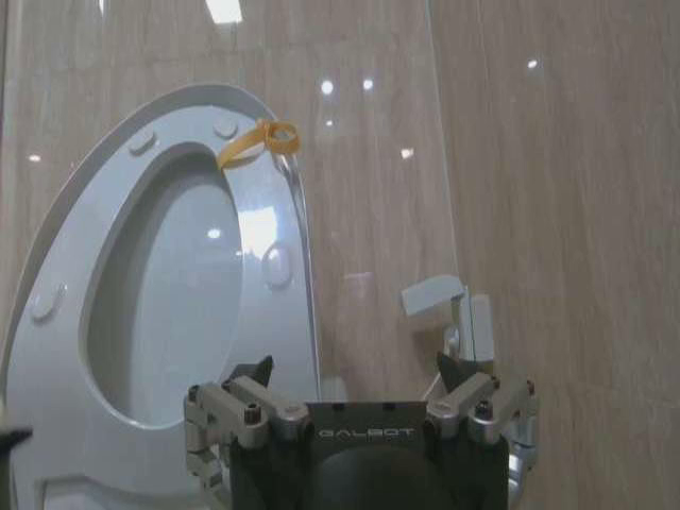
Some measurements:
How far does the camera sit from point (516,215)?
46.6 centimetres.
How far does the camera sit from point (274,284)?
41.2 centimetres.
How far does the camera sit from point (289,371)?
39.4 centimetres.
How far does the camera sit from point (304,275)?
41.2 centimetres.
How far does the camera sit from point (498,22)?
46.8 centimetres.
